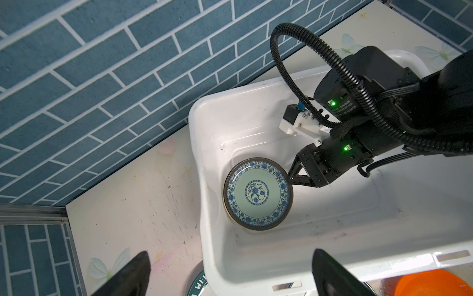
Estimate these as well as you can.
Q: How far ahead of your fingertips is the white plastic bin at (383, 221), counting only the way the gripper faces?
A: Approximately 19.4 cm
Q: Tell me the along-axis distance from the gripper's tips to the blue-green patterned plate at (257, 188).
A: Approximately 25.6 cm
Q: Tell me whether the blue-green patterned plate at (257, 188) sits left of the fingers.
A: No
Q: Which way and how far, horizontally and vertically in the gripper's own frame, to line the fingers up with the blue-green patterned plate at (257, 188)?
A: Right: 6.7 cm, then down: 13.7 cm
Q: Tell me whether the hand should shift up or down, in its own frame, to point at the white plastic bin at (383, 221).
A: Down
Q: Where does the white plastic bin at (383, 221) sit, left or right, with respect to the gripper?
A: Right
